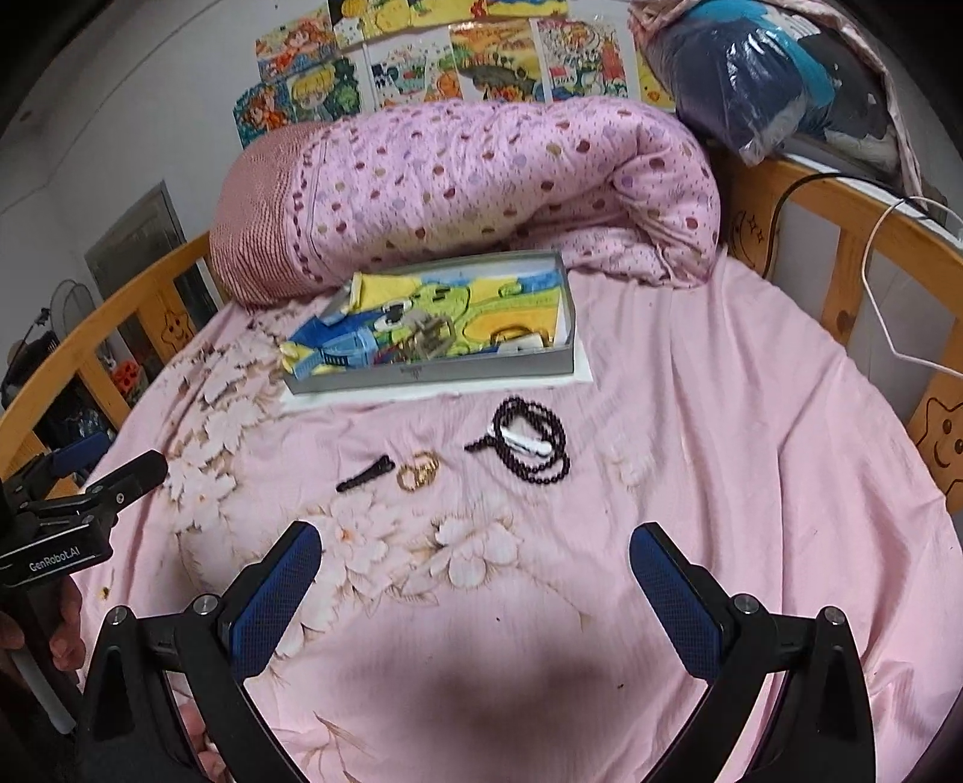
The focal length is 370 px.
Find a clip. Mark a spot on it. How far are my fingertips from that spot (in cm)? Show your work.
Where the fingertips would meet: at (478, 521), depth ≈ 12.9 cm
Clip: at (365, 473), depth ≈ 31.8 cm
Ahead = object depth - fingertip depth = 31.8 - 12.9 = 18.9 cm
Right of the fingertips ≈ -9.9 cm
Down from the fingertips ≈ 1.2 cm
Distance = √(ahead² + right² + down²) = √(18.9² + (-9.9)² + 1.2²) = 21.4 cm
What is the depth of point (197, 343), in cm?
57.1
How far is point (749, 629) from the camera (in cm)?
5.3
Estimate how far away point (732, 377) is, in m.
0.295
